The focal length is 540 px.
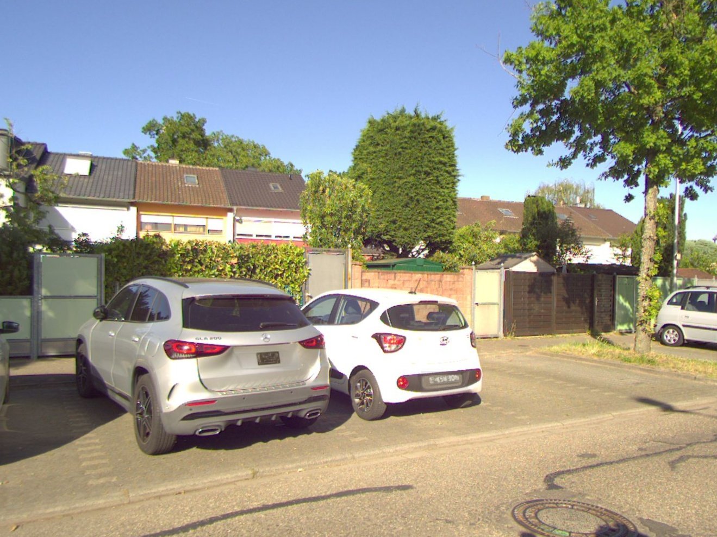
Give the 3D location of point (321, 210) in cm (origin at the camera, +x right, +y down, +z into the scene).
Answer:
(-118, -174, 1696)

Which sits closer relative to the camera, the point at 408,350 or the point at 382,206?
the point at 408,350

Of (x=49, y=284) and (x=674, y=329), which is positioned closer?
(x=49, y=284)

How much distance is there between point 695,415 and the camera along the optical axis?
272 inches

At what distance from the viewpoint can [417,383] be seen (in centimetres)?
622

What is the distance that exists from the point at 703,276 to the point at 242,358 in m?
23.0

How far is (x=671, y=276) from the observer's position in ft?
63.8

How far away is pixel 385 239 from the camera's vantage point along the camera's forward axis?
73.5ft

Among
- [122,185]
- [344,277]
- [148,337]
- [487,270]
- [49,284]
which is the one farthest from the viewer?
[122,185]

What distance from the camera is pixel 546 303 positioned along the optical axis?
16285mm

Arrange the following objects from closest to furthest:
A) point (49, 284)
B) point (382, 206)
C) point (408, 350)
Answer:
point (408, 350) → point (49, 284) → point (382, 206)

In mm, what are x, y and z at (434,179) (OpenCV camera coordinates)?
(2977, -3374, 21458)

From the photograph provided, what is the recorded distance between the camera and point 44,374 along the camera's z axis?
7714 millimetres

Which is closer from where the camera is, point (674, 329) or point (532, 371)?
point (532, 371)

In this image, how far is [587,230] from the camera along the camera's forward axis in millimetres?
43003

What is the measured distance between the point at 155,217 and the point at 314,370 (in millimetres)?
25651

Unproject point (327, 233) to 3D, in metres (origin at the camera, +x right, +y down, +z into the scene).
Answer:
(-0.96, -1.04, 16.48)

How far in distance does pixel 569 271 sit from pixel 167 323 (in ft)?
48.4

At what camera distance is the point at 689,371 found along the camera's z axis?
10001 millimetres

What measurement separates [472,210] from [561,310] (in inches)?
1006

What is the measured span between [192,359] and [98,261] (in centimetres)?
626

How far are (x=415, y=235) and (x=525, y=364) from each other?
10.6 m

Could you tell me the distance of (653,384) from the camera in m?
9.07
